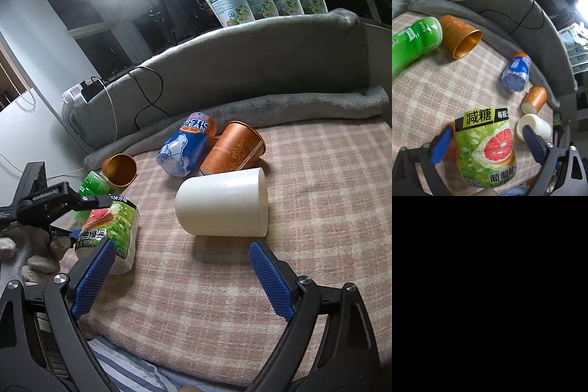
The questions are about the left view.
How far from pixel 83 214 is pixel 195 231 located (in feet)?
0.970

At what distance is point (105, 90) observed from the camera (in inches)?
14.98

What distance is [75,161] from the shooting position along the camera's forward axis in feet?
1.825

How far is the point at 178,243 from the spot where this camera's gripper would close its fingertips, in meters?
0.122

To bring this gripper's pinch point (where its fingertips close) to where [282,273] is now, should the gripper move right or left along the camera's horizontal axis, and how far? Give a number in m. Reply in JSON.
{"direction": "right", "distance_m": 0.052}

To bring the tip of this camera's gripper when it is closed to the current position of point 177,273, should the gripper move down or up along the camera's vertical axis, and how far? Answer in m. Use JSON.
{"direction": "down", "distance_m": 0.064}

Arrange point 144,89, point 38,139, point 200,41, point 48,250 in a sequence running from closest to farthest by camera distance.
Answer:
1. point 48,250
2. point 200,41
3. point 144,89
4. point 38,139

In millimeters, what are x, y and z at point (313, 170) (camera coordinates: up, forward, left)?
(36, 226, -170)

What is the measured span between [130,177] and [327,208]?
385 millimetres

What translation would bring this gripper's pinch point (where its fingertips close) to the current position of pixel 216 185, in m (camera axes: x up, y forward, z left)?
(0.044, 0.057, -0.030)

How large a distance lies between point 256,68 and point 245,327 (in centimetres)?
39.7

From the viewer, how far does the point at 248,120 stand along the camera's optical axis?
328 mm

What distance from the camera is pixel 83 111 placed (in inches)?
17.24

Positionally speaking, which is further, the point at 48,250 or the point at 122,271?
the point at 122,271

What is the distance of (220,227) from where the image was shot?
7.44 inches

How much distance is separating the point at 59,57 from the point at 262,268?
87.7 cm

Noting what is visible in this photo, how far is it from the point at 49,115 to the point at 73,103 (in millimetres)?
146

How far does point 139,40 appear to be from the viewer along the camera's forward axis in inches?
31.79

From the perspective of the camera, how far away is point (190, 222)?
204 mm

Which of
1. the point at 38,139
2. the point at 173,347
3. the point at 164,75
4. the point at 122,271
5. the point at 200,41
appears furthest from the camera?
the point at 38,139

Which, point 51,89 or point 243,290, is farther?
point 51,89

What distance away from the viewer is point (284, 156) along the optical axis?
265mm

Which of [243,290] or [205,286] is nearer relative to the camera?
[243,290]

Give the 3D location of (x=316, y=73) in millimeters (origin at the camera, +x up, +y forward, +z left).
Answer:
(232, 243, -240)

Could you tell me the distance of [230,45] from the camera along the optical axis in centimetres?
25.4

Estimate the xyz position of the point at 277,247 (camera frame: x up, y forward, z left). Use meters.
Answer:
(-0.057, 0.185, -0.091)

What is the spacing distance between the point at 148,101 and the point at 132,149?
13.6 cm
